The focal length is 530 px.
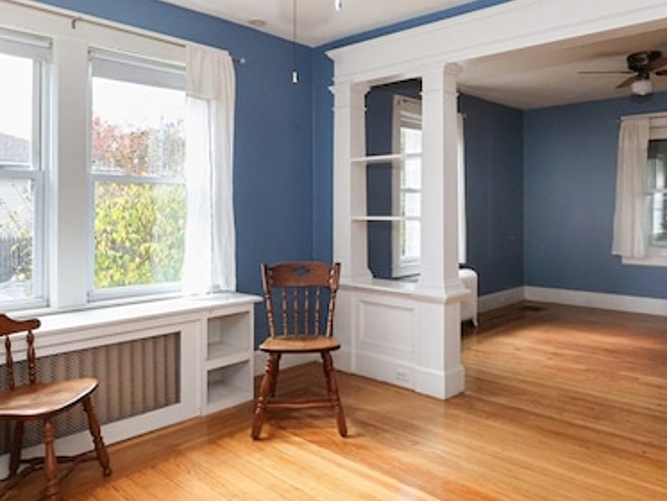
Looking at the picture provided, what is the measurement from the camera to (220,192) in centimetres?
357

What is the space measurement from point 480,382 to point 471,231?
2494 mm

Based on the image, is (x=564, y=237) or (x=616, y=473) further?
(x=564, y=237)

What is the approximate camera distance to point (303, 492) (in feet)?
7.90

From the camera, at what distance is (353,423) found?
124 inches

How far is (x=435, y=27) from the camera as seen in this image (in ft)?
10.9

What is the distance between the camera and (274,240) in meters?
4.08

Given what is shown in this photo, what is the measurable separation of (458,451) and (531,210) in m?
4.87

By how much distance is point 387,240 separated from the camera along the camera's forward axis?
4.84 metres

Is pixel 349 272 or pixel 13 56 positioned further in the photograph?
pixel 349 272

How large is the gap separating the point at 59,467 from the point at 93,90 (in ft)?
6.72

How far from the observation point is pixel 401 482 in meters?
2.47

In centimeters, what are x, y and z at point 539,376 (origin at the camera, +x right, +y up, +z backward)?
(154, -94, -393)

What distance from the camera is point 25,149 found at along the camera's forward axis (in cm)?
295

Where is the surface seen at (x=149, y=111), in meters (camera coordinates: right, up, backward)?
(-1.18, 0.90, -3.40)

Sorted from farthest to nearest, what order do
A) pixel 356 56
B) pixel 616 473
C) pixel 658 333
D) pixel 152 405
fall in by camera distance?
pixel 658 333, pixel 356 56, pixel 152 405, pixel 616 473

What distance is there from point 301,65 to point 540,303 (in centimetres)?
452

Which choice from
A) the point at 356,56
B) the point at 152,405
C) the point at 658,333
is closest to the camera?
the point at 152,405

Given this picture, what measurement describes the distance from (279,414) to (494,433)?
4.21 feet

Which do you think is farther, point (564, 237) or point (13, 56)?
point (564, 237)

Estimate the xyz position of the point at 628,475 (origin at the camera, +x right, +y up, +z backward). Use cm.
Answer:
(140, -105, -249)

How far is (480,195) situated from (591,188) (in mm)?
1472

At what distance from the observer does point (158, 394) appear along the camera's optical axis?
3138mm
